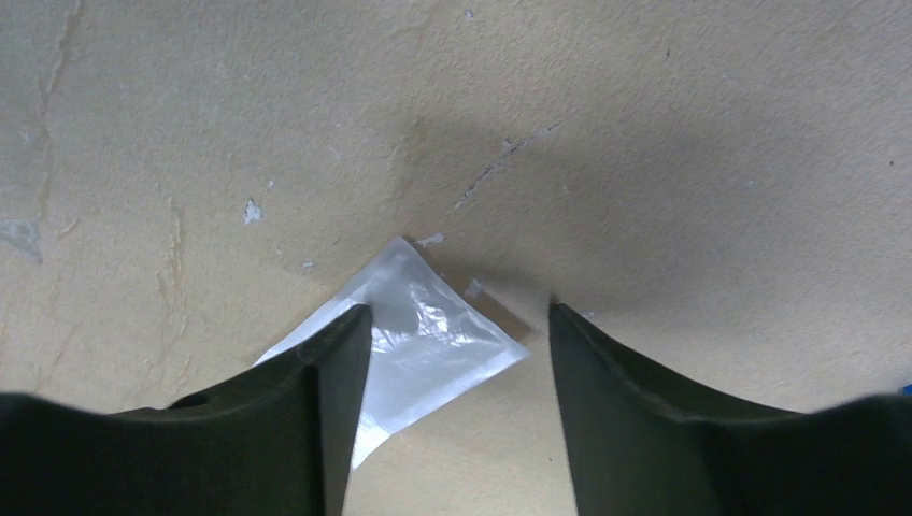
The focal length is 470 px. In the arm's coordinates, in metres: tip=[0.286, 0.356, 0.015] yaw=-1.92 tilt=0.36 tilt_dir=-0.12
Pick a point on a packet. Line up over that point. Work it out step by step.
Packet: at (430, 344)
Going straight down, the gripper lands at: (460, 304)
Gap right in the picture ≈ -0.011 m
Gap up in the picture ≈ -0.018 m
Picture right, in the arm's axes = (cos(yaw), sin(yaw)) = (cos(-1.92), sin(-1.92)) = (-0.342, -0.940)
Picture up, in the arm's axes = (-sin(yaw), cos(yaw)) = (0.940, -0.342)
Move = gap right * picture right + gap up * picture up = -0.011 * (-0.342, -0.940) + (-0.018) * (0.940, -0.342) = (-0.013, 0.016) m
New position = tip + move = (0.286, 0.356) + (-0.013, 0.016) = (0.273, 0.372) m
Distance to move = sqrt((-0.013)^2 + 0.016^2) = 0.021 m
Lined up before moving (within 0.02 m)? 0.021 >= 0.02, so no
